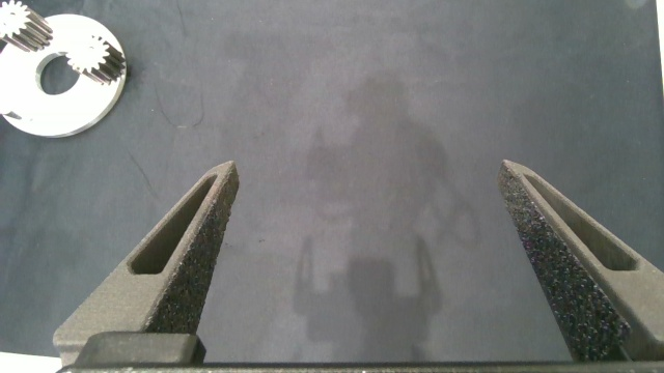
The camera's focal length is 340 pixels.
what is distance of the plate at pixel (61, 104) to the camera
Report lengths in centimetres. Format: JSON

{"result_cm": 34.9}

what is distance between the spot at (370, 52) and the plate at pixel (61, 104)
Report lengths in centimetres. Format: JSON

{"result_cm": 32.9}

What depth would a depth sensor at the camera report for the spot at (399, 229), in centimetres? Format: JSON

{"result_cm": 32.2}

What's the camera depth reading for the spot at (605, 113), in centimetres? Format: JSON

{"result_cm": 33.4}

